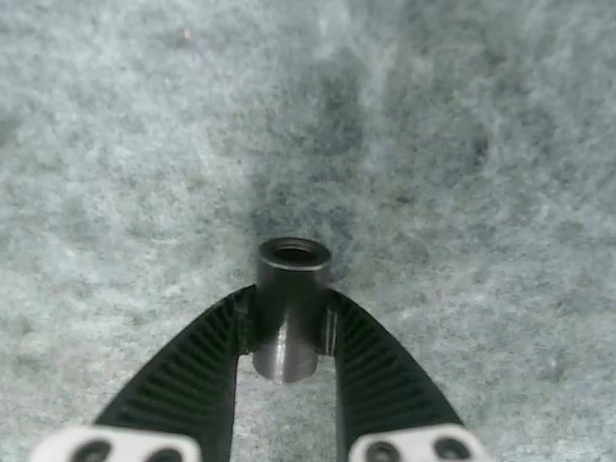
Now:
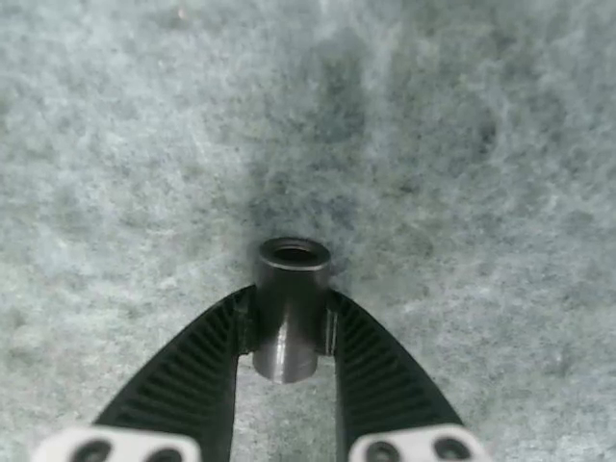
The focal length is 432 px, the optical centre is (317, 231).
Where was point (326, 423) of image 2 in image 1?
[326, 428]
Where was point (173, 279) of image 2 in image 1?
[177, 287]
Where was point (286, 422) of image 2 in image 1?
[287, 427]
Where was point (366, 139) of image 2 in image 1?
[363, 152]
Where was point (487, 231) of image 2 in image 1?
[481, 240]
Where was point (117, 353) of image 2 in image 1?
[122, 360]
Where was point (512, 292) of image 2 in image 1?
[506, 299]
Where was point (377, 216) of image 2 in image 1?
[375, 225]
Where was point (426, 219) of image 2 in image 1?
[422, 229]
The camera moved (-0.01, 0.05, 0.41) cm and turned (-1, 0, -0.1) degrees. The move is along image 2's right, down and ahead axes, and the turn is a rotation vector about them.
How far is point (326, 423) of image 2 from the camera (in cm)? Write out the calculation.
In image 1: (326, 428)
Lens distortion: small
Corrected for the turn = (326, 428) rotated by (1, 0, 0.1) degrees = (326, 419)
Shift in y = 419 - 423 = -4 px, too small to triangulate
Depth ~ 14.9 cm
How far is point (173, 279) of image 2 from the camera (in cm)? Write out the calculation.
In image 1: (177, 287)
Lens distortion: small
Corrected for the turn = (177, 287) rotated by (1, 0, 0.1) degrees = (177, 279)
Shift in x = 177 - 173 = 4 px, too small to triangulate
Depth ~ 12.6 cm
